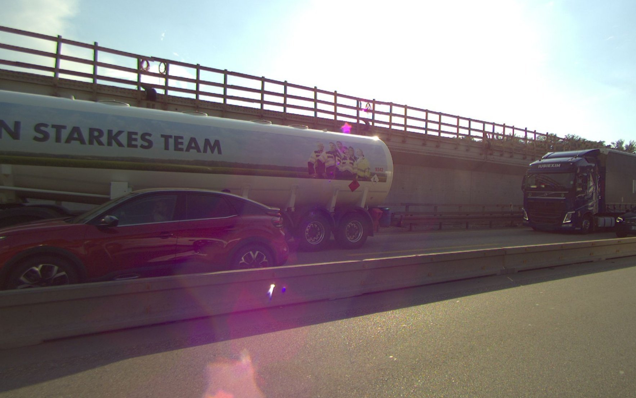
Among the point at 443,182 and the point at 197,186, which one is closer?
the point at 197,186

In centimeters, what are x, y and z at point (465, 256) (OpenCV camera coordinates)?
(283, 105, 683)

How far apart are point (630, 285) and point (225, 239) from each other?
7.12 meters

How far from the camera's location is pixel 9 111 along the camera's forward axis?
6605mm

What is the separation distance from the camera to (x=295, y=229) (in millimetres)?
6111

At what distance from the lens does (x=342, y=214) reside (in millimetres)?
10082

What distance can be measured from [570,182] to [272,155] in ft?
50.8

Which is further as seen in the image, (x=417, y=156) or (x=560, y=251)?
(x=417, y=156)

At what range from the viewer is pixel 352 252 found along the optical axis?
908cm

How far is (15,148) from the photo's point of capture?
21.5 ft

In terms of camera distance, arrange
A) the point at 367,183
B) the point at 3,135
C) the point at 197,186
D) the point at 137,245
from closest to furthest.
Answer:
the point at 137,245, the point at 3,135, the point at 197,186, the point at 367,183

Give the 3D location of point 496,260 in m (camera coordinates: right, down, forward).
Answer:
(3.69, 1.21, 7.36)

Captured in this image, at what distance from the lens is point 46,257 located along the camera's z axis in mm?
4335

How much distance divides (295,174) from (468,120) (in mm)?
16958

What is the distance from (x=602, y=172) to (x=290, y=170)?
1714 centimetres

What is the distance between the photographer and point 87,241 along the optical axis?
4.52m

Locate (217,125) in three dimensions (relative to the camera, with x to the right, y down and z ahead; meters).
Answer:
(-2.41, -1.70, 8.53)

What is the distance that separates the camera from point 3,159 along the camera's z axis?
6578mm

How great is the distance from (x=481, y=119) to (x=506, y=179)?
19.9ft

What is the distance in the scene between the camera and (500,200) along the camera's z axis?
2616cm

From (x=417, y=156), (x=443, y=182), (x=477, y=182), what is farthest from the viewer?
(x=477, y=182)

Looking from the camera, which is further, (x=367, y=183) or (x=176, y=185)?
(x=367, y=183)

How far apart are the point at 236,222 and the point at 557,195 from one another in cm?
1685
